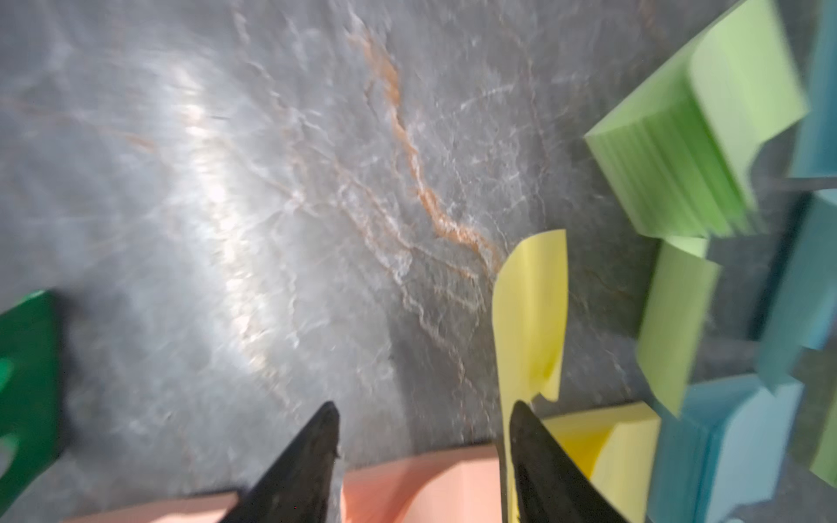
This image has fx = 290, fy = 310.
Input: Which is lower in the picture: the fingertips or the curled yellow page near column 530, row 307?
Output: the fingertips
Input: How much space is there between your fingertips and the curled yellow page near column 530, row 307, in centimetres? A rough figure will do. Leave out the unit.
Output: 7
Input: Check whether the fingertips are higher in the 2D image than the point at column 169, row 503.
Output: yes
